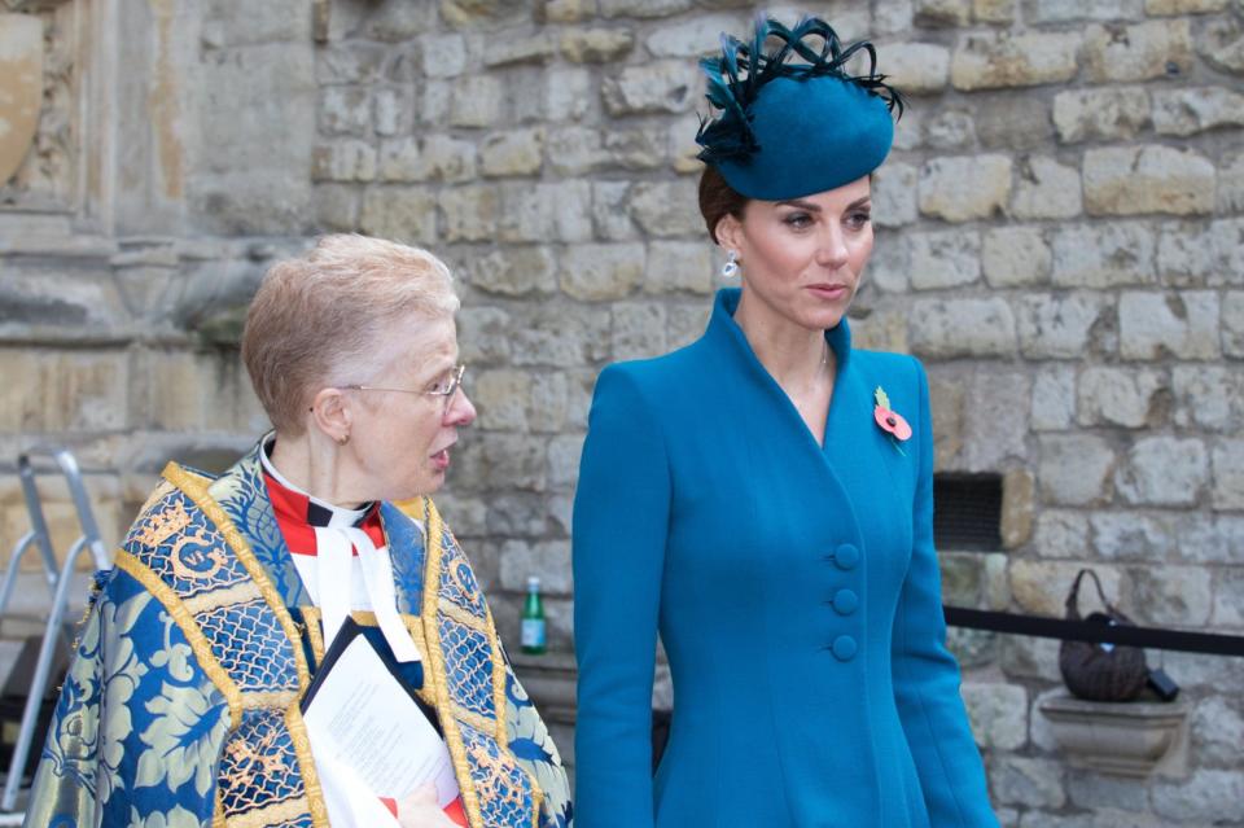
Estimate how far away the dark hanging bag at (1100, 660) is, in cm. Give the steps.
Opposite edges: (1091, 569), (1091, 700)
True size ≈ 36.8 cm
Apparent size = 700 - 569 = 131 px
Focal length ≈ 1890 px
Distance from the camera = focal length × true size / apparent size = 1890 × 36.8 / 131 = 530.9 cm
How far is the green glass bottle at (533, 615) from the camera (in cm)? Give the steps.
Opposite edges: (533, 576), (533, 653)
True size ≈ 25.8 cm
Apparent size = 653 - 576 = 77 px
Distance from the camera = focal length × true size / apparent size = 1890 × 25.8 / 77 = 633.3 cm
